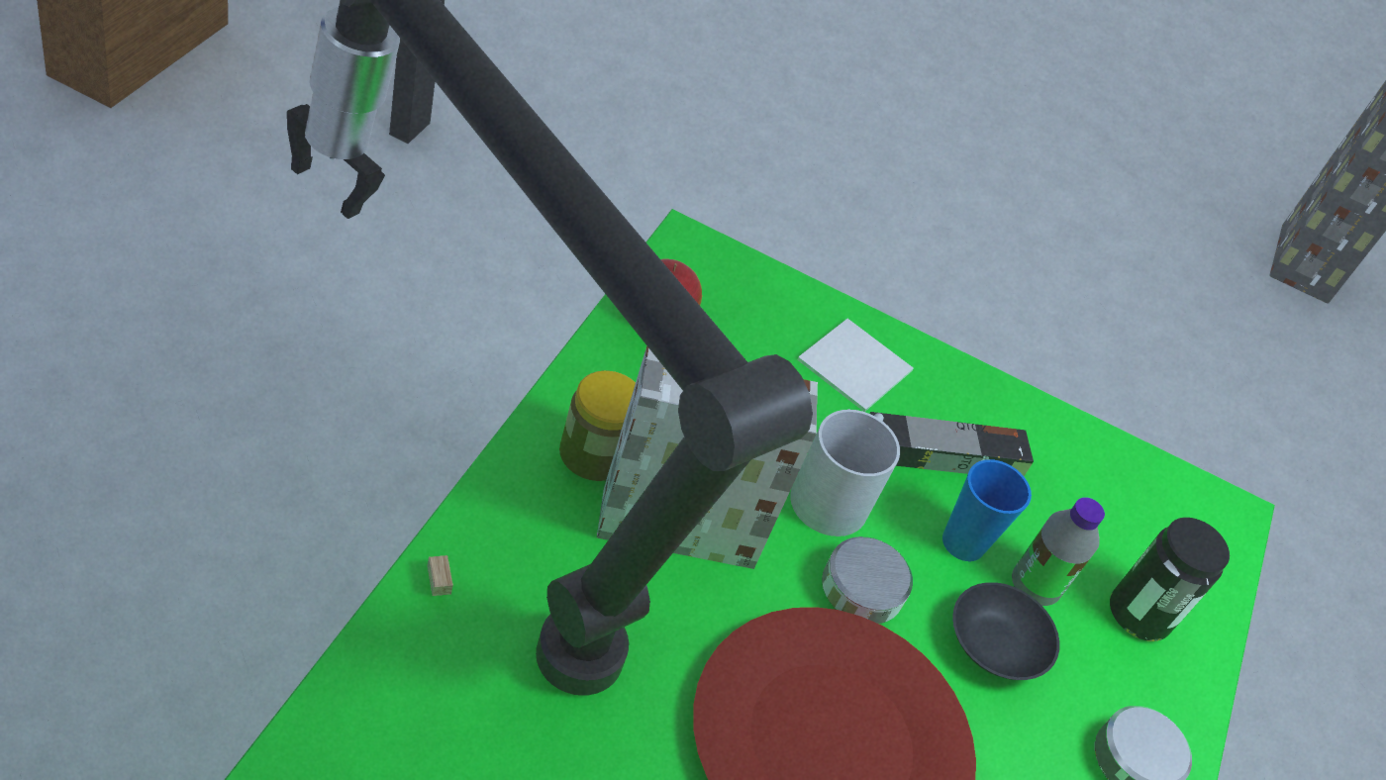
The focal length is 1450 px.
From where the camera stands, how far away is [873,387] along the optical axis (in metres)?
1.625

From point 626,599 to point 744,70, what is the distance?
2502 mm

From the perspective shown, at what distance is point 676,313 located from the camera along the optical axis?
995 mm

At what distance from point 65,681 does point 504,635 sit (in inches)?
44.02

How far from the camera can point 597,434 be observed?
55.01 inches

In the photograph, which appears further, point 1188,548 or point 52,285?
point 52,285

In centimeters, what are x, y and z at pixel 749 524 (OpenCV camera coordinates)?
(5.4, 12.7, 137.7)

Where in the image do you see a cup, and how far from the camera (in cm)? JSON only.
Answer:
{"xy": [979, 519], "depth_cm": 143.8}

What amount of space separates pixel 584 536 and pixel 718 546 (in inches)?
5.12

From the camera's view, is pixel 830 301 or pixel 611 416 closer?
pixel 611 416

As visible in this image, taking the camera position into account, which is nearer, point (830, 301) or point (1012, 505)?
point (1012, 505)

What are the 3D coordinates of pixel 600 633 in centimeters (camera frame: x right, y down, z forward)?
(-7.8, 20.6, 122.5)

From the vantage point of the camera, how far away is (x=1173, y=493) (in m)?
1.631

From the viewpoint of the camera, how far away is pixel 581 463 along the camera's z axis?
4.707ft

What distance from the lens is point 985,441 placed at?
1.568m

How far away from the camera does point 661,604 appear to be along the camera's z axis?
1379 millimetres

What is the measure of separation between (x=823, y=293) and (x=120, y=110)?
1838 mm

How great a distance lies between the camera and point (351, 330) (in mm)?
2688

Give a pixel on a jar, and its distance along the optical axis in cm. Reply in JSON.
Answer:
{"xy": [1169, 579], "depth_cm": 140.9}
